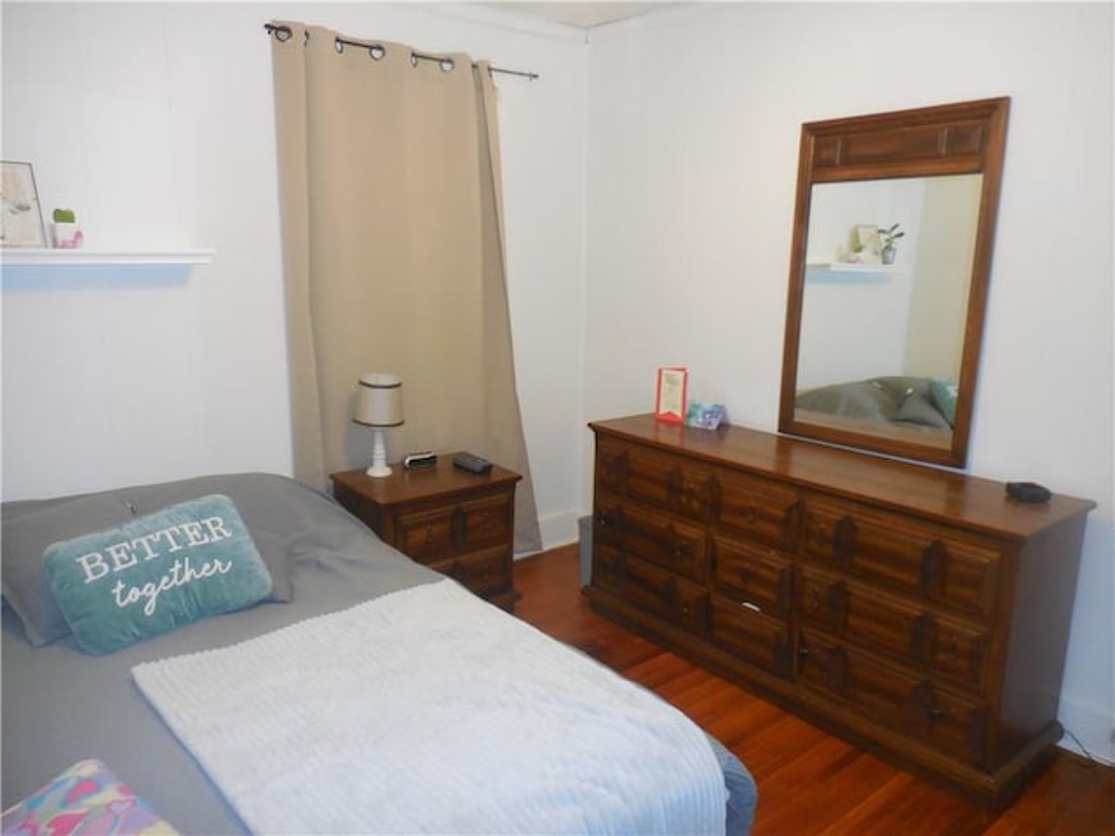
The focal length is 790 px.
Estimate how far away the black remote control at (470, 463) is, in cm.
322.9
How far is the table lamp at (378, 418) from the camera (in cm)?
299.6
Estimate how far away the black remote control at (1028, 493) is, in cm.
226.4
